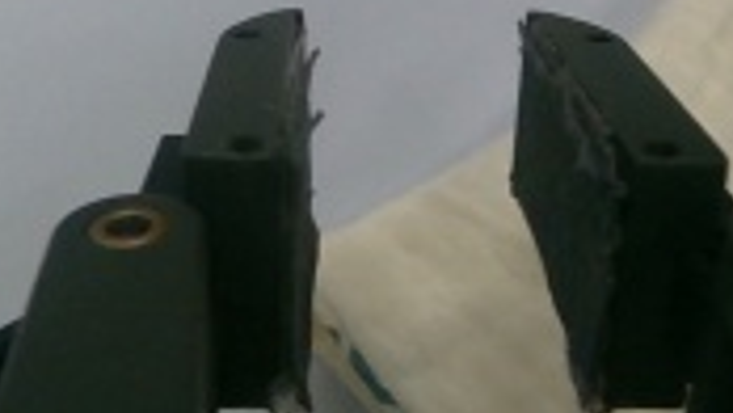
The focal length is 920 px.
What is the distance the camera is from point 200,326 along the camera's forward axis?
0.066 m

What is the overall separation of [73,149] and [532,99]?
0.084 metres

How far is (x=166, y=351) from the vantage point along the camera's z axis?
0.208ft

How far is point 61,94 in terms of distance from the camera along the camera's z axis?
16.0cm

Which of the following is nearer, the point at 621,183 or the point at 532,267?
the point at 621,183

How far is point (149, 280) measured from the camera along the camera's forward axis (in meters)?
0.070

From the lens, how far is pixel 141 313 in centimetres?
6.7

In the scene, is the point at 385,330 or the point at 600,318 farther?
the point at 385,330

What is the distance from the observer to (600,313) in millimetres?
85

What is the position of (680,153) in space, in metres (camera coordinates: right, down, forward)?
(0.027, -0.005, 0.080)

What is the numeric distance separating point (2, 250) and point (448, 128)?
0.075 meters

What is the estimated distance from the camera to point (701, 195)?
0.079 metres

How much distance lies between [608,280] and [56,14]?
0.411 ft

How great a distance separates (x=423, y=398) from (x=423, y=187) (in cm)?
3.5

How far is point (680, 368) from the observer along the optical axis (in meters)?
0.086

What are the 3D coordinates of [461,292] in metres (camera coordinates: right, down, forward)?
(0.014, 0.013, 0.142)

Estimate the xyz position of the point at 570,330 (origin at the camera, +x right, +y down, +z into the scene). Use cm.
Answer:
(2.1, 1.2, 9.4)

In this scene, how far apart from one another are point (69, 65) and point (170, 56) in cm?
1.8

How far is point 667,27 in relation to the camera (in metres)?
0.168

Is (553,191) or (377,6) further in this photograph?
(377,6)

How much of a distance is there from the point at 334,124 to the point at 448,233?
0.092 ft

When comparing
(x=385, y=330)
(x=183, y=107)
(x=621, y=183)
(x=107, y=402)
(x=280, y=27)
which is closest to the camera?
(x=107, y=402)

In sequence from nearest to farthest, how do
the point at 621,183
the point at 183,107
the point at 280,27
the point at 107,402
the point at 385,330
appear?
the point at 107,402 → the point at 621,183 → the point at 280,27 → the point at 385,330 → the point at 183,107
